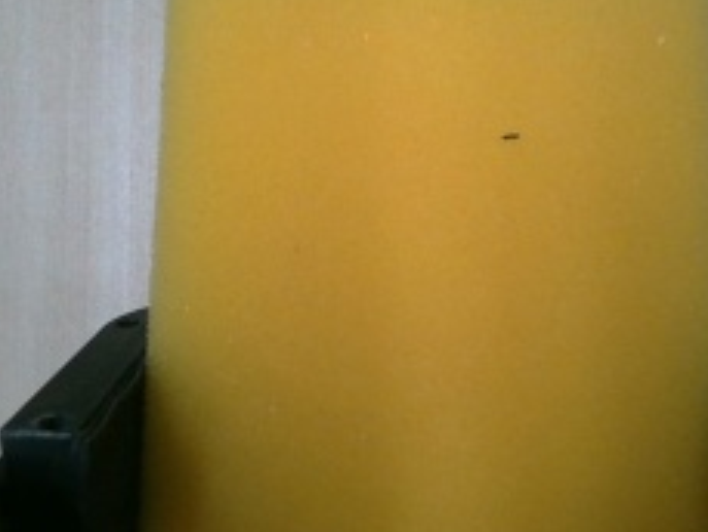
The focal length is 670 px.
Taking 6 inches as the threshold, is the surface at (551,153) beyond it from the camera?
no

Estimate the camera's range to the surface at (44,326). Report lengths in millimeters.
175 millimeters

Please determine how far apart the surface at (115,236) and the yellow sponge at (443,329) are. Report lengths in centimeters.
12.7 centimeters

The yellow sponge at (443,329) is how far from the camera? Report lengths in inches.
2.9 inches

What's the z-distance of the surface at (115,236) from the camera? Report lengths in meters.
0.177 meters

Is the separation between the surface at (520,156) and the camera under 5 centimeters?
no

